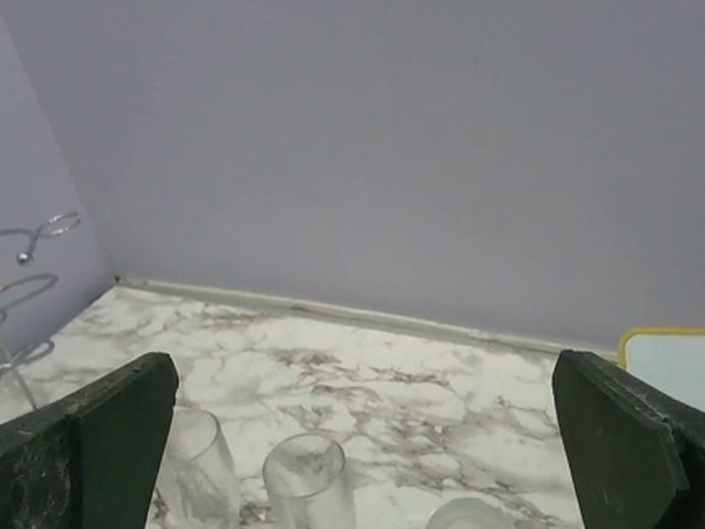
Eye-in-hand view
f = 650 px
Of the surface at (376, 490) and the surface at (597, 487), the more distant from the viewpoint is the surface at (376, 490).
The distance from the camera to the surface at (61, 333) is 95.1 cm.
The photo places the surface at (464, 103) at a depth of 68.4 cm.
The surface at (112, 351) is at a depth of 89.4 cm.
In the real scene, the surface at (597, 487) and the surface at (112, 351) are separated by 86.5 cm, point to point.
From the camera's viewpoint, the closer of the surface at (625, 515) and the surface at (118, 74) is the surface at (625, 515).
